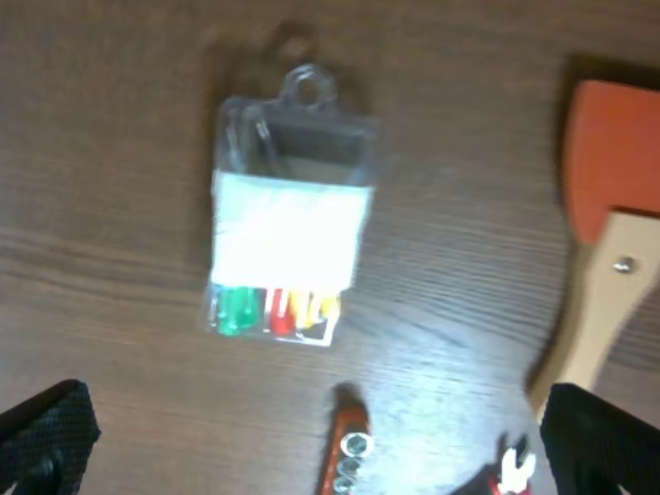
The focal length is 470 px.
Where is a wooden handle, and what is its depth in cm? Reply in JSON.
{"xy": [618, 267], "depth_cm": 22.4}
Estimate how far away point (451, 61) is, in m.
0.210
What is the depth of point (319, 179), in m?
0.200
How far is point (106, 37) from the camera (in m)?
0.208
